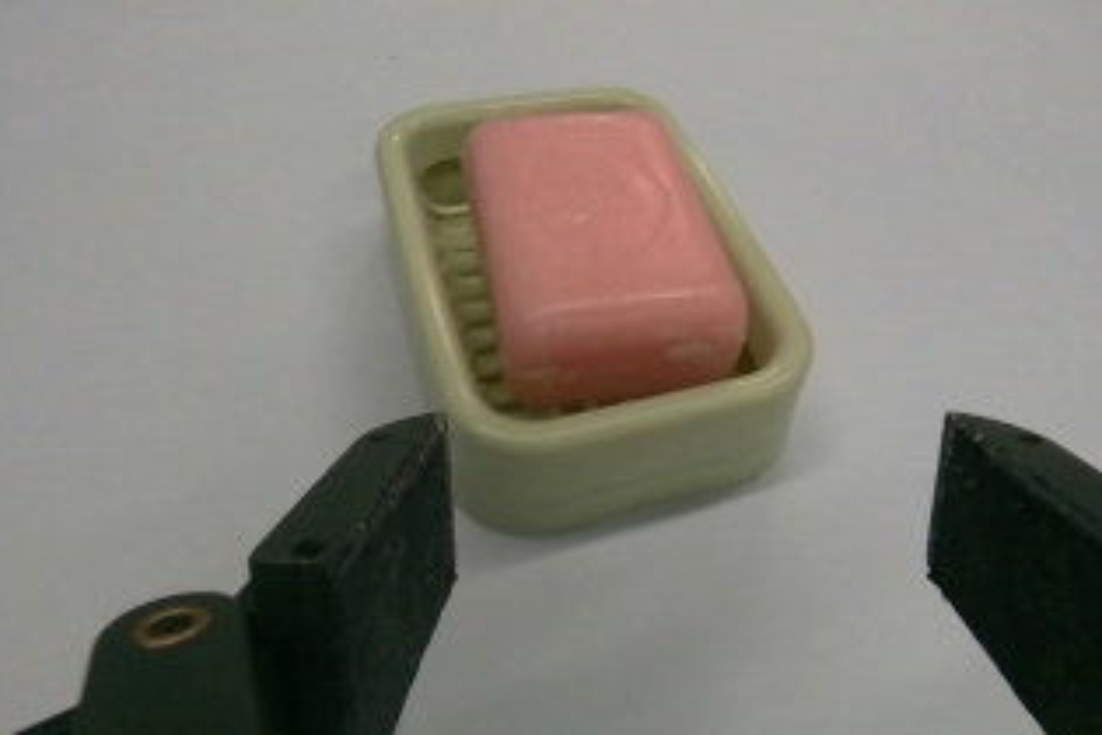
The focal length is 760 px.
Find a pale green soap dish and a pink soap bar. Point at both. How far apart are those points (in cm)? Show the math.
Pale green soap dish: at (557, 470), depth ≈ 15.6 cm
Pink soap bar: at (613, 285), depth ≈ 15.9 cm
Difference across the image ≈ 4.0 cm
Depth difference = 15.9 - 15.6 = 0.3 cm
Distance = √(difference across the image² + depth difference²) = √(4.0² + 0.3²) = 4.0 cm
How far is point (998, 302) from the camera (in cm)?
23.0
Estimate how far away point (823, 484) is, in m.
0.186
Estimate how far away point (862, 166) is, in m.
0.265
